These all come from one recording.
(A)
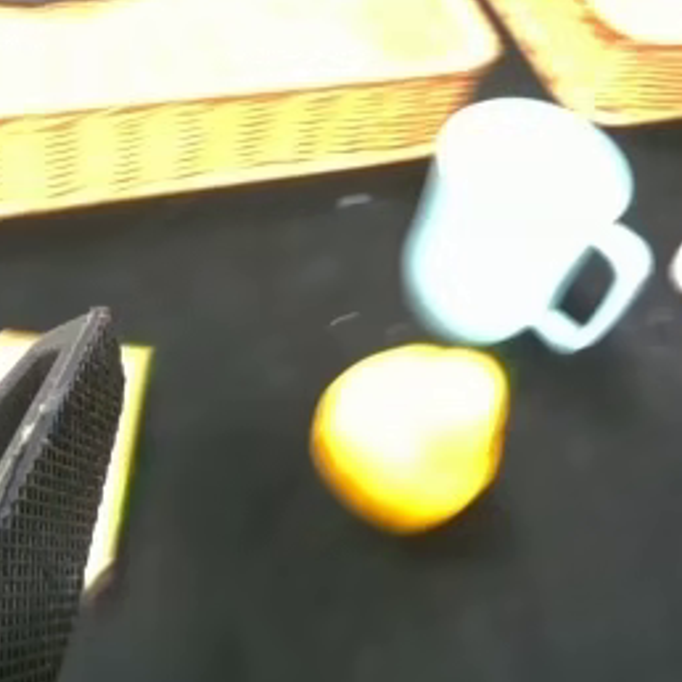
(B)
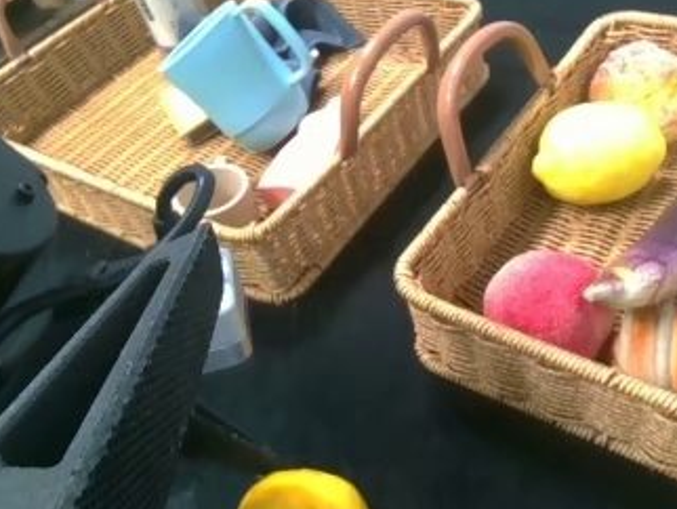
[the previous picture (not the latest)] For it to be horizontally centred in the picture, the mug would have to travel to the left.
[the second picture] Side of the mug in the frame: left.
